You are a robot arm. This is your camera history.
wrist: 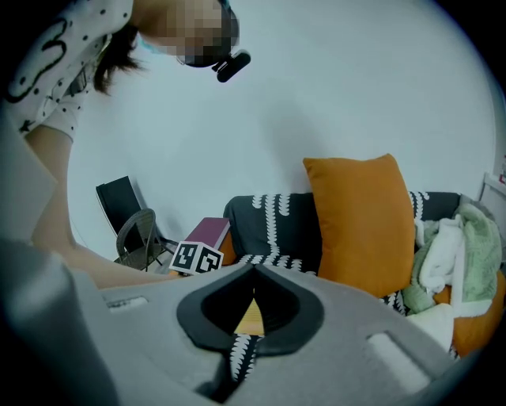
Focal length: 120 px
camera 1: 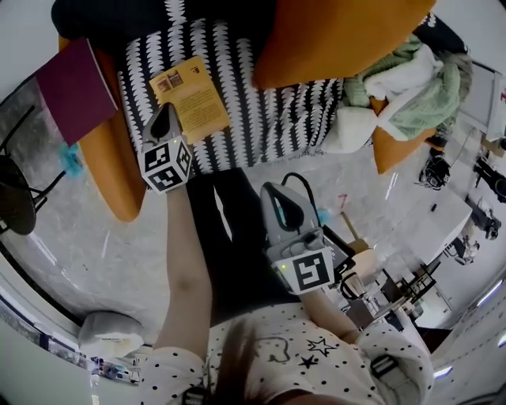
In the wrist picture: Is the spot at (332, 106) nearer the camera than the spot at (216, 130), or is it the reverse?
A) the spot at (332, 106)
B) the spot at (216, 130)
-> A)
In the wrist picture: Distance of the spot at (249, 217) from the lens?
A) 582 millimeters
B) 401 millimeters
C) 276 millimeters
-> A)
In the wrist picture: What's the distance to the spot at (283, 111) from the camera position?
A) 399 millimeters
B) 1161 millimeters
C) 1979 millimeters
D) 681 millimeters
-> A)
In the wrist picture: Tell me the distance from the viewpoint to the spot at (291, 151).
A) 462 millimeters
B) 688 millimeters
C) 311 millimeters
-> A)
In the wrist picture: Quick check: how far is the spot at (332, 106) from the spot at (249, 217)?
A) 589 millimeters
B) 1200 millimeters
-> A)
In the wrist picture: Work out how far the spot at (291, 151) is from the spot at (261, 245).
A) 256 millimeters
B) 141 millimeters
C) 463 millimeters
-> C)
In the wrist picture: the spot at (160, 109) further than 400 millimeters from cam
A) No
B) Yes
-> B)
